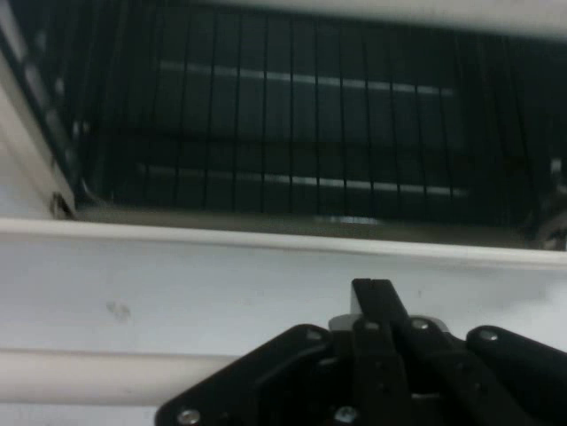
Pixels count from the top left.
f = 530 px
The spot at (252,289): how much farther than the spot at (399,311)? (Unit: mm) Around 298 mm
Between the spot at (535,279) and the spot at (358,205), what's the distance? (Unit: mm) Around 172 mm
what depth is the spot at (114,59) at
(Unit: mm) Around 465 mm
